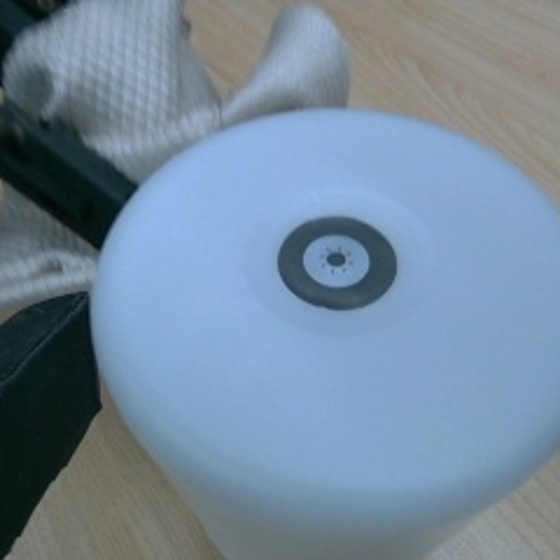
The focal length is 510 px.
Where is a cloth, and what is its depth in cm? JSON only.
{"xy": [134, 80], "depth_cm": 12.3}
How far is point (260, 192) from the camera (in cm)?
8.0
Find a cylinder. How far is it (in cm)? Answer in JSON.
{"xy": [344, 351], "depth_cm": 6.2}
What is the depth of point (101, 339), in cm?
6.6
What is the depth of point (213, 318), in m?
0.07
